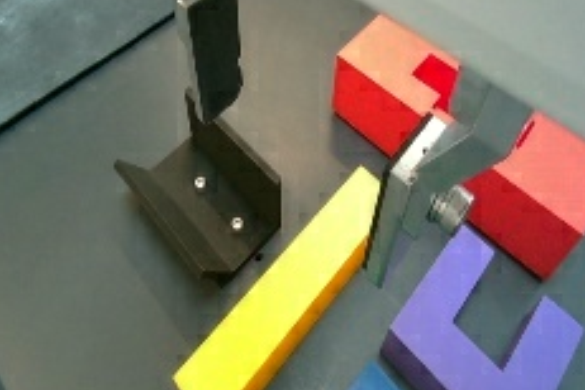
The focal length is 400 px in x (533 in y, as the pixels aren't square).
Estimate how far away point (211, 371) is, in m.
0.260
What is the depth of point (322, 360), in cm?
30.1
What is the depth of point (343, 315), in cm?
31.7
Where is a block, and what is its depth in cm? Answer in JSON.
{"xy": [224, 378], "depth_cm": 25.7}
